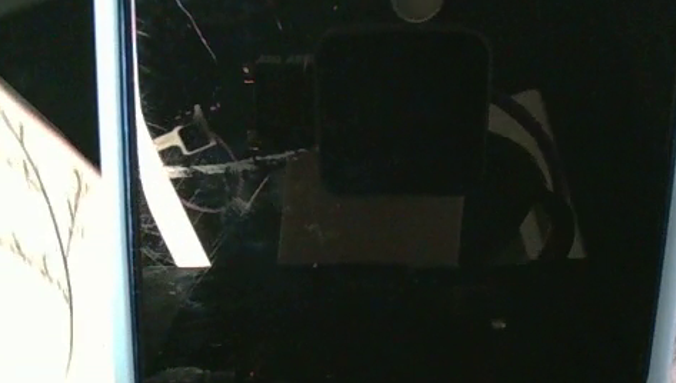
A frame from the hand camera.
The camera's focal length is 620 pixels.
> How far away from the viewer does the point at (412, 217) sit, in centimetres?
Maybe 7.4 centimetres.
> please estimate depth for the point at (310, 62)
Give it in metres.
Somewhere near 0.072 metres.
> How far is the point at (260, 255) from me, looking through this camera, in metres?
It's 0.075 metres away.
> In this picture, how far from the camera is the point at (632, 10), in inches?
Depth: 2.8 inches.
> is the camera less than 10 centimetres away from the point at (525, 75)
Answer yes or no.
yes
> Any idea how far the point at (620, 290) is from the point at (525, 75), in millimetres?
About 29 millimetres apart.
